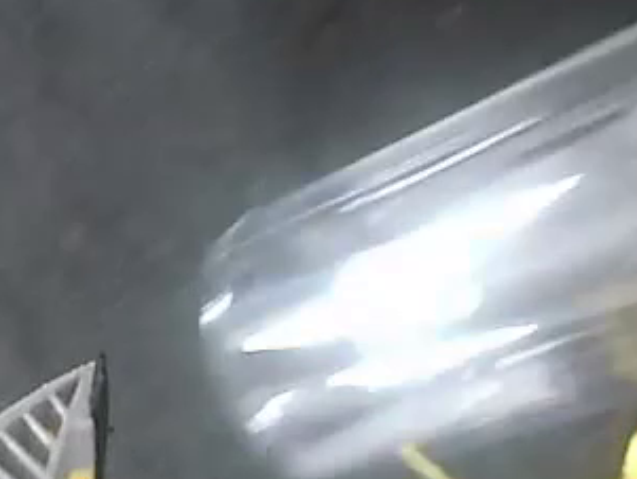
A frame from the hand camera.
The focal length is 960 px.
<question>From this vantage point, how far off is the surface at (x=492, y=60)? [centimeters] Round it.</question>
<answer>15</answer>
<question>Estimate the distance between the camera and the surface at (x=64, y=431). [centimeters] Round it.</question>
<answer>11</answer>
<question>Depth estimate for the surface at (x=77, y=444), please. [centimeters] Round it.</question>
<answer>11</answer>
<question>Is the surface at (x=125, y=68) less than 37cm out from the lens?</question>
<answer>Yes</answer>
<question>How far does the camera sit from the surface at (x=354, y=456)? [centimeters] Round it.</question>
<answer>18</answer>
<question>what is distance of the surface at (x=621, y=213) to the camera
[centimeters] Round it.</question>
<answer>14</answer>
